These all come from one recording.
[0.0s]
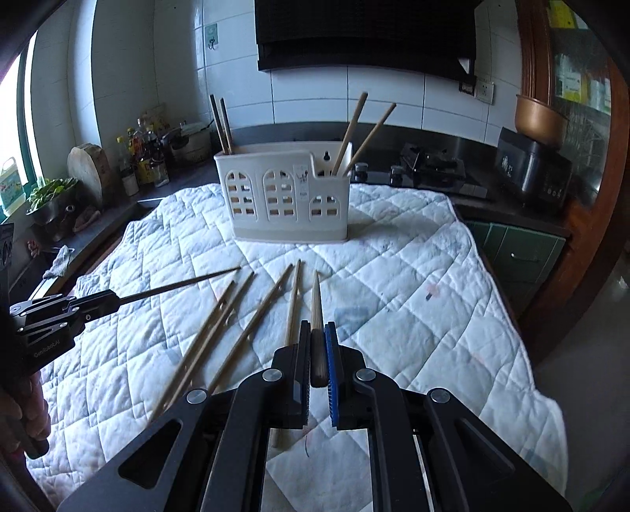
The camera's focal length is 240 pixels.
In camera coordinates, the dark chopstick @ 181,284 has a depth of 12.0 in.
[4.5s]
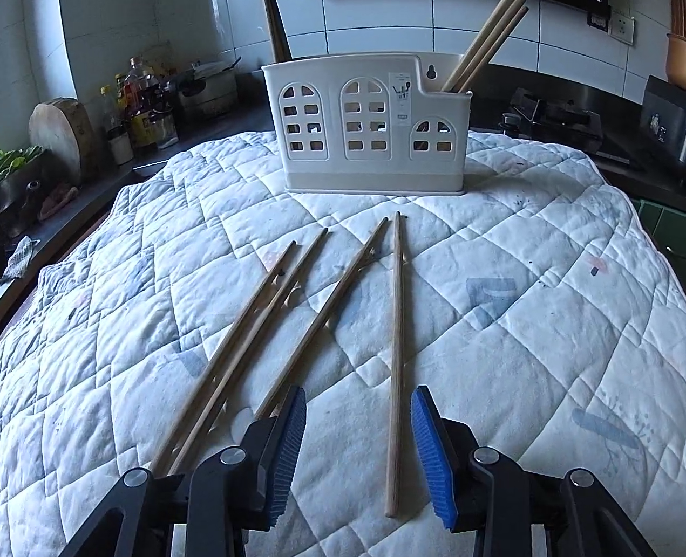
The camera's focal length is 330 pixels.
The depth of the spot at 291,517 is 4.7 in.
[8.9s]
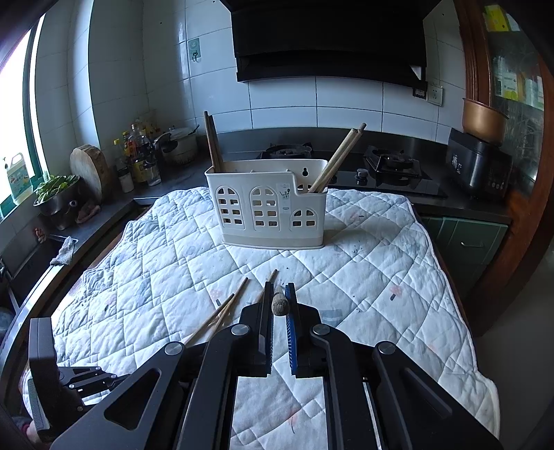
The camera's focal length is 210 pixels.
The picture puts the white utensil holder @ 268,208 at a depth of 13.2 in.
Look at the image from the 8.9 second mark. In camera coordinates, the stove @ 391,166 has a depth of 27.8 in.
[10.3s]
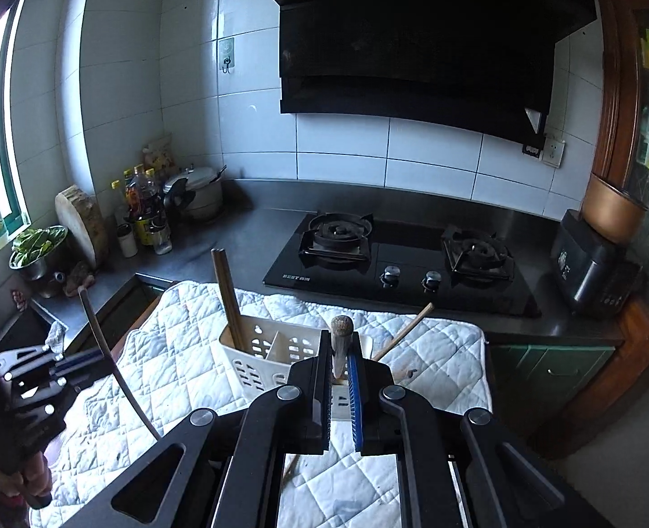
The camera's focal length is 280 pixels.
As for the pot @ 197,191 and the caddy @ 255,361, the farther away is the pot.
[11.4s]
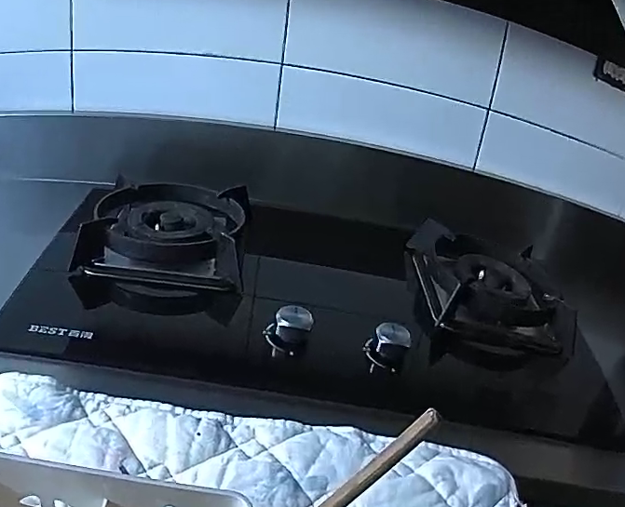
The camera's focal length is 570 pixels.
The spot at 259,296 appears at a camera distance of 26.8 in.
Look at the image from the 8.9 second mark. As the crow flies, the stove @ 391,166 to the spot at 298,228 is 23.5 in.
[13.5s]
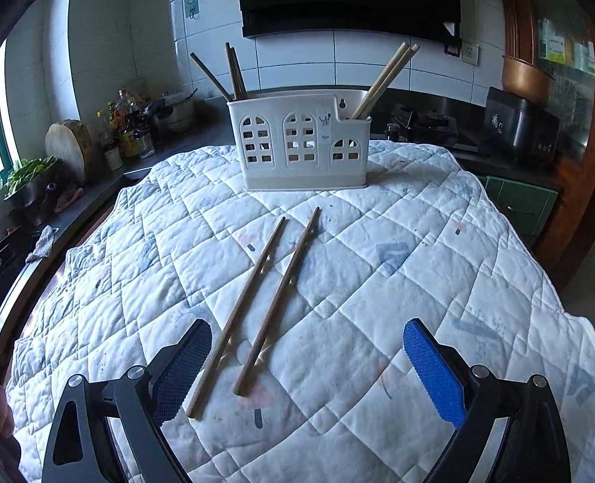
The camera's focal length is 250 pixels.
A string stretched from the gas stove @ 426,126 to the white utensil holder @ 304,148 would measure 24.7 in.
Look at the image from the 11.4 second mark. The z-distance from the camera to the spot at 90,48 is 33.0 in.
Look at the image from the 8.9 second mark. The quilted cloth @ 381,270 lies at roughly 12.5 in from the camera.
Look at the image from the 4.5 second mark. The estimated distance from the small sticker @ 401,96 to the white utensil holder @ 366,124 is 1.7 in.
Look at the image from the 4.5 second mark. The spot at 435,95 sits 10.1 in from the camera.
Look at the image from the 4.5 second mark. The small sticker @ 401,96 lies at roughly 10.3 in from the camera.
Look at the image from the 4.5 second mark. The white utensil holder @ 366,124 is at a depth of 11.3 in.
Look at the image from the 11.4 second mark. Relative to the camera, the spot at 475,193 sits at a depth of 36.6 in.
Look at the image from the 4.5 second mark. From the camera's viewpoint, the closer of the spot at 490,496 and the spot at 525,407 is the spot at 490,496.
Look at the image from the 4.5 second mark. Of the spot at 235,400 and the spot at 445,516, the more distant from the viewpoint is the spot at 235,400.
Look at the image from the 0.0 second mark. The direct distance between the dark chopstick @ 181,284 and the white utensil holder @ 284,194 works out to 7.6 in.
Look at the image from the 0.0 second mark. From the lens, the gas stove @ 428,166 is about 27.7 in away.
